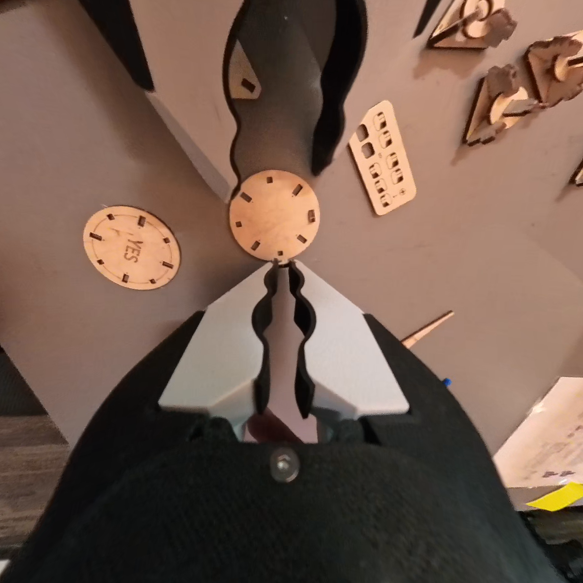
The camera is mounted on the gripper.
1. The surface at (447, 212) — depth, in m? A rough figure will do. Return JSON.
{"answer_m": 0.16}
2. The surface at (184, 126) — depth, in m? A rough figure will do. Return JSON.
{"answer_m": 0.08}
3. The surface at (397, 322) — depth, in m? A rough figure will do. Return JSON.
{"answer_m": 0.20}
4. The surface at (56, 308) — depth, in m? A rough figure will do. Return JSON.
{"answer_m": 0.17}
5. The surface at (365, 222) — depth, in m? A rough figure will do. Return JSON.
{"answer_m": 0.16}
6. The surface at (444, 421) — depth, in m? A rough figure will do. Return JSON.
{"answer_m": 0.06}
